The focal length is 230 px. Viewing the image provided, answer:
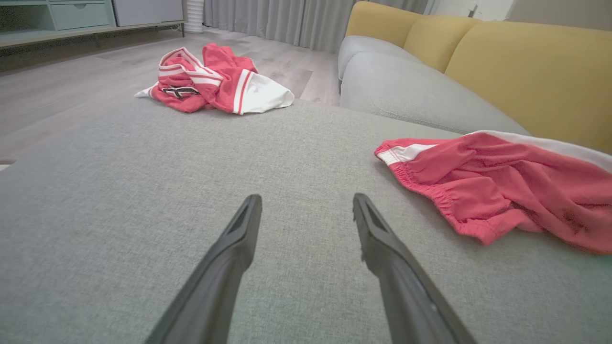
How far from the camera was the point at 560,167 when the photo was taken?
0.748ft

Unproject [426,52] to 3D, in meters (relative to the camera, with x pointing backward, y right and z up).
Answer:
(-1.796, 0.937, 1.018)

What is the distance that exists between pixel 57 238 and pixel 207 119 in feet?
0.683

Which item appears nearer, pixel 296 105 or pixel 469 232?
pixel 469 232

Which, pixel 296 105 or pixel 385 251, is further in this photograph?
pixel 296 105

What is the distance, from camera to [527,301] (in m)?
0.187

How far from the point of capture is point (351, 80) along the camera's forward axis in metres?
1.106

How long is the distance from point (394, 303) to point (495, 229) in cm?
19.8

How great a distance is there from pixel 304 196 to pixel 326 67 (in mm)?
2656

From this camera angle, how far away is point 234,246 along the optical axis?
77mm

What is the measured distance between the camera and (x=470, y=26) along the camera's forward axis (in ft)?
4.535

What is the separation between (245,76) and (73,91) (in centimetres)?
137.7

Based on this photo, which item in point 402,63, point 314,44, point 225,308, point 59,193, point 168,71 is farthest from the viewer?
point 314,44

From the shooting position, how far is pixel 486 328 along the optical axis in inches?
6.62

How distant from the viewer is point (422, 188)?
0.238 meters

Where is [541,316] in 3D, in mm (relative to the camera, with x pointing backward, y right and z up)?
(-179, 192, -110)

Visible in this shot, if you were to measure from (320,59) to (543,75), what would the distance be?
2509 millimetres

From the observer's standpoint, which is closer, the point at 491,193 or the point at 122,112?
the point at 491,193

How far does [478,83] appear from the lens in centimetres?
111.5

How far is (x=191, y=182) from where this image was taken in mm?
223

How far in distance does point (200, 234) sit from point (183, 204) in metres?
0.036

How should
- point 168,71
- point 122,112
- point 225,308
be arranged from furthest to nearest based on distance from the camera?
point 168,71
point 122,112
point 225,308

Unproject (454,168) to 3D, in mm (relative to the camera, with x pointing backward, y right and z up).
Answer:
(-234, 149, 14)
